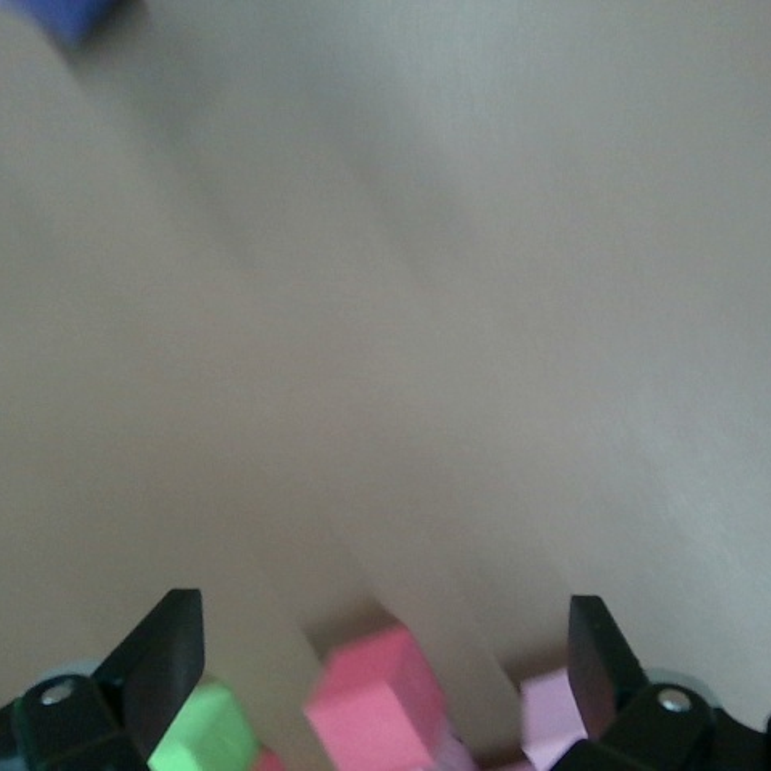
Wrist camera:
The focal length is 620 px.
Gripper needs to go left or right to reach the pink block at 376,707? -> left
Euclidean distance, fingertips → the green block at 208,738? -> 13.1 in
Advance the TCP 11 in along its approach direction: would it remain short of the pink block at 376,707? True or false? -> false
